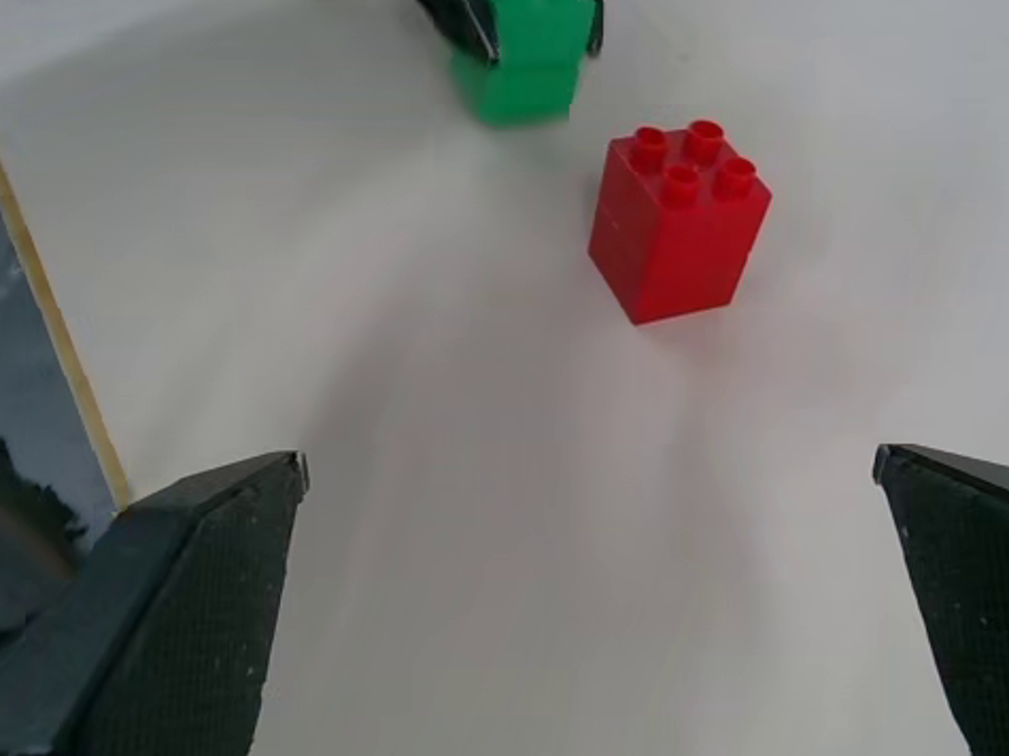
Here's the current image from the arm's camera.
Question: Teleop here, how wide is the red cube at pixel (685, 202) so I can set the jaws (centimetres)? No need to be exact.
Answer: About 4 centimetres.

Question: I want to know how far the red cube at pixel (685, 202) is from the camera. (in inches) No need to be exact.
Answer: I'd estimate 8 inches.

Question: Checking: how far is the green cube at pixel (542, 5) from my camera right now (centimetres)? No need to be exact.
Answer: The depth is 24 centimetres.

